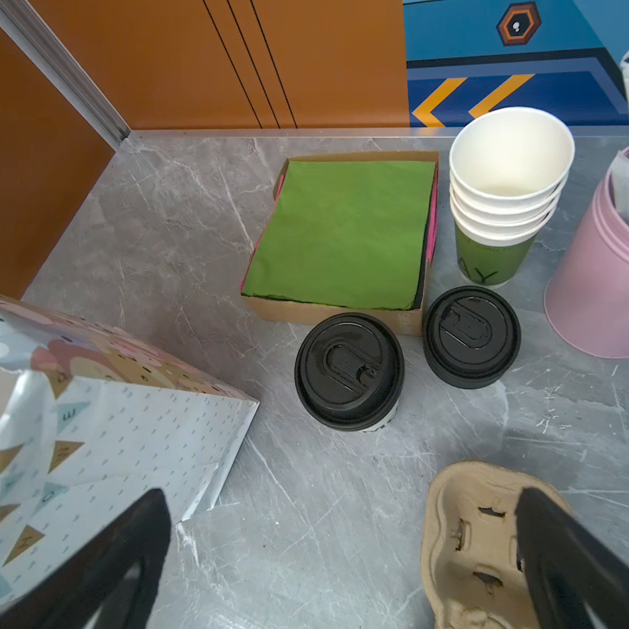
Question: Sideways bump of the spare lid with the gripper: leading edge is left or right, camera view?
Answer: right

Question: After giving the photo a quarter turn to the left, is the gripper above or below the spare lid?
Answer: below

